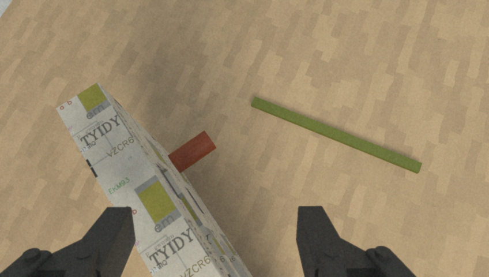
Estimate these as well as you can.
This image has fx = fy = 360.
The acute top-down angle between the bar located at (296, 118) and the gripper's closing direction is 26 deg.
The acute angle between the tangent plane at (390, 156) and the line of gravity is 90 deg.
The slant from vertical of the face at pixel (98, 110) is 90 deg.
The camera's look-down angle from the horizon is 72 deg.
